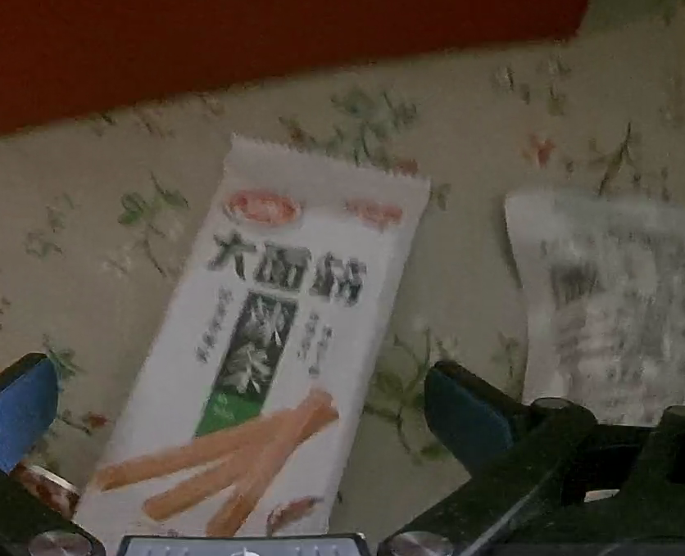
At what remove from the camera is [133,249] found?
7.82 inches

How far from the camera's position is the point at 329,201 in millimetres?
201

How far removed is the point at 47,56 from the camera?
175 millimetres

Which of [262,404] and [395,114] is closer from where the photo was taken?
[262,404]

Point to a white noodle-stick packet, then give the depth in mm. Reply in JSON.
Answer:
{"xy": [278, 327], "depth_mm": 184}

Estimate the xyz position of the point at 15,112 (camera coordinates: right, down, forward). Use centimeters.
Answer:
(-11.9, -6.1, 19.7)

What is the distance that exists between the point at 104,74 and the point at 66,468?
0.439 feet

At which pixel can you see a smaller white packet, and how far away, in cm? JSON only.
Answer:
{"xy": [611, 303], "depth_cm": 18.9}

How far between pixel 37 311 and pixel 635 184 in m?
0.215

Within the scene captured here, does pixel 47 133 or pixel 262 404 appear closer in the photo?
pixel 262 404

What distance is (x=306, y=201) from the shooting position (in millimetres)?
200

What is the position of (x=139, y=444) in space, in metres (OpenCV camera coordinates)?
(-0.060, 0.051, 0.174)

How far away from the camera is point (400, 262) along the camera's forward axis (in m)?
0.193

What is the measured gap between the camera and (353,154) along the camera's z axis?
8.31 inches

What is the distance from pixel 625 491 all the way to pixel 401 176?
0.499ft

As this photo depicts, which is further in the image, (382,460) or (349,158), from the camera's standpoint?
(349,158)

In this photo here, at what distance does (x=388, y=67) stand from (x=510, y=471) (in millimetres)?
174

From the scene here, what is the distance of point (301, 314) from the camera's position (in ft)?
0.608

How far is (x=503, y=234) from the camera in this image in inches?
7.93
